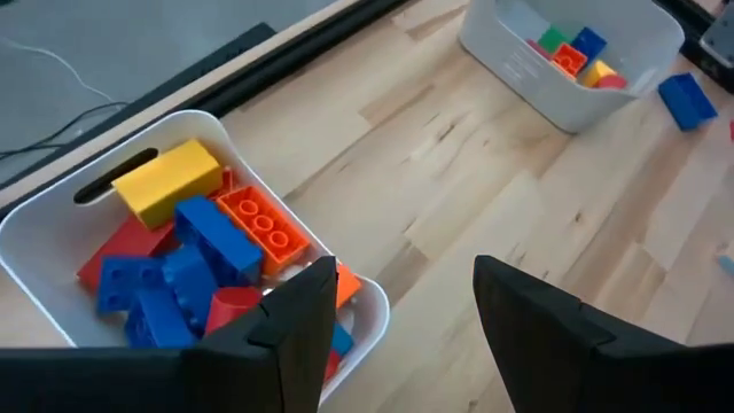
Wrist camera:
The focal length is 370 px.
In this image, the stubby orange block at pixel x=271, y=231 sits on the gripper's left.
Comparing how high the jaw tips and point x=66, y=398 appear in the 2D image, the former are higher.
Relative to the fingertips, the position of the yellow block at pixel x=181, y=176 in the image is higher.
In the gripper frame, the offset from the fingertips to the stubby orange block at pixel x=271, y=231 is 8.1 cm left, 4.8 cm down and 14.4 cm forward.
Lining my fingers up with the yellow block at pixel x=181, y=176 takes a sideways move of 13.7 cm left.
